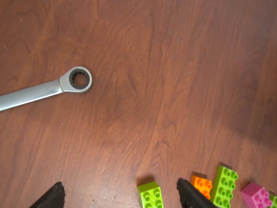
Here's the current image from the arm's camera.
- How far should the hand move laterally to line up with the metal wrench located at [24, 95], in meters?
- Left: 0.136 meters.
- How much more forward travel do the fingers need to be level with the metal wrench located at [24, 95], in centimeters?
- About 10.3 centimeters.
